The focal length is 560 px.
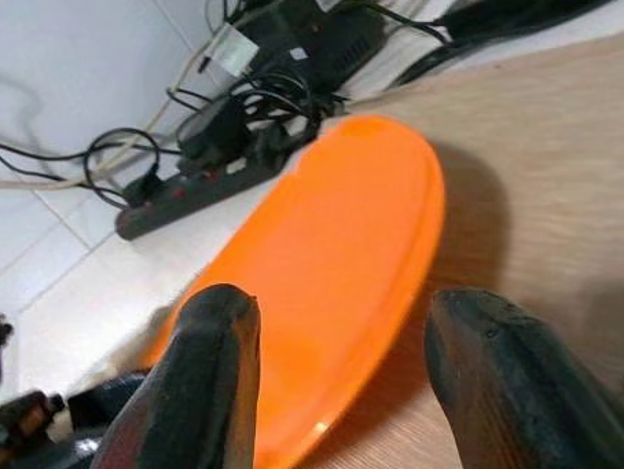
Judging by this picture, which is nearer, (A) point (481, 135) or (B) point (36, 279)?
(A) point (481, 135)

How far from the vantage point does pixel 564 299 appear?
0.636ft

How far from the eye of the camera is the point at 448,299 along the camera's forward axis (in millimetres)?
92

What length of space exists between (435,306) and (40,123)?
2.336 ft

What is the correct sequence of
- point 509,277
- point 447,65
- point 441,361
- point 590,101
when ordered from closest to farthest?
point 441,361, point 509,277, point 590,101, point 447,65

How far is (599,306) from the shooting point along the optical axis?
0.183 metres

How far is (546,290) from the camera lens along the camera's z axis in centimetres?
20.2

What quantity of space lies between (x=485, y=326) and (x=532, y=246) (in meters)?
0.160

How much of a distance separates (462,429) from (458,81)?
366 mm

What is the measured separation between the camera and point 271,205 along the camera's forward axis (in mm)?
386

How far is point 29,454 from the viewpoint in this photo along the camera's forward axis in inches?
9.66

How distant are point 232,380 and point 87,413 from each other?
0.791 ft

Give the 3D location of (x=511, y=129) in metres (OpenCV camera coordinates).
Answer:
(0.110, -0.057, 0.308)

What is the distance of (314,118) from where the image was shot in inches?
20.51

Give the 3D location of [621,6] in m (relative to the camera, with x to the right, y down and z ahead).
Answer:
(0.195, -0.144, 0.357)

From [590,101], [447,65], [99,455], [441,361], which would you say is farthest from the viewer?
[447,65]

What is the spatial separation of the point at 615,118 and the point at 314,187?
173mm

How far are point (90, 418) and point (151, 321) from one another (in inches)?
5.80

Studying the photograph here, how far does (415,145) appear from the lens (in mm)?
284

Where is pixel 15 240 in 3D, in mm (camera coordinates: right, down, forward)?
(-382, 7, 701)

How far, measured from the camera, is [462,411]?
8.3 cm

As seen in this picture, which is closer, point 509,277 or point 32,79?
point 509,277

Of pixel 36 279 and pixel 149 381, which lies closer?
pixel 149 381
